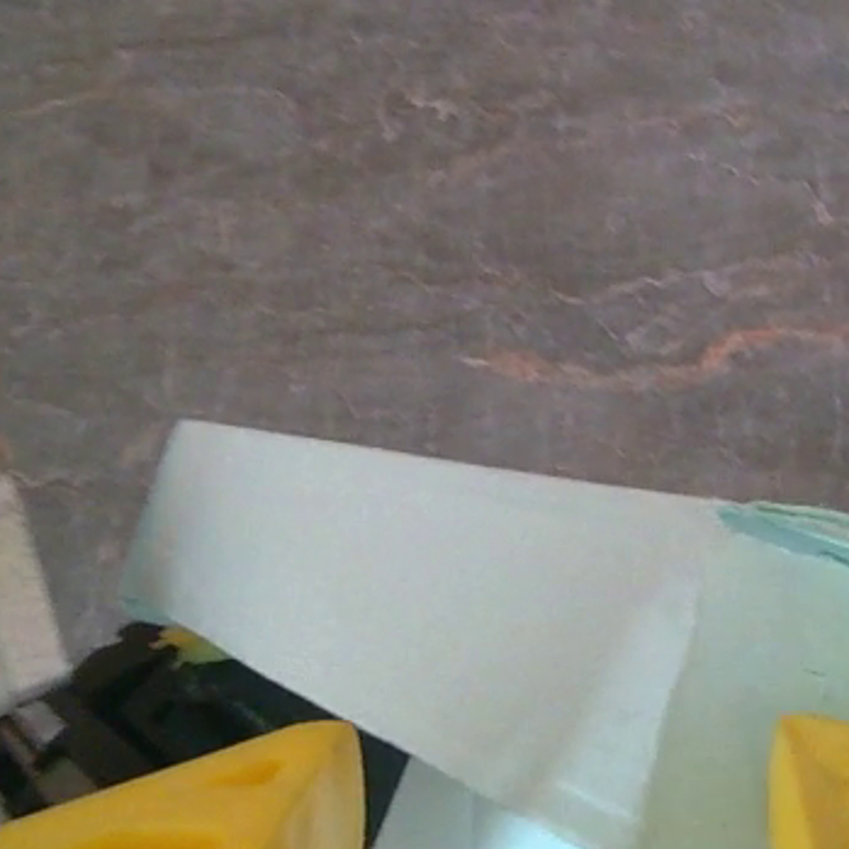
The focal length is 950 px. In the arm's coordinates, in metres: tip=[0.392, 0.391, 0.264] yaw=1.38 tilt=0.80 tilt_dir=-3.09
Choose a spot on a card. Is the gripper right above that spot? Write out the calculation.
Card: at (499, 628)
Going straight down, the gripper lands at: (583, 754)
Offset right in the picture ≈ -0.013 m
Offset up in the picture ≈ 0.015 m
Picture right, in the arm's axes = (cos(yaw), sin(yaw)) = (cos(1.38), sin(1.38)) = (0.190, 0.982)
Picture up, in the arm's axes = (-sin(yaw), cos(yaw)) = (-0.982, 0.190)
Move = offset right · picture right + offset up · picture up = -0.013 · (0.190, 0.982) + 0.015 · (-0.982, 0.190) = (-0.017, -0.010) m
Goal = tip + move = (0.392, 0.391) + (-0.017, -0.010) = (0.375, 0.381) m
Length of the move = √((-0.017)² + (-0.010)²) = 0.01972 m
Lined up (within 0.02 m)? 0.01972 < 0.02, so yes
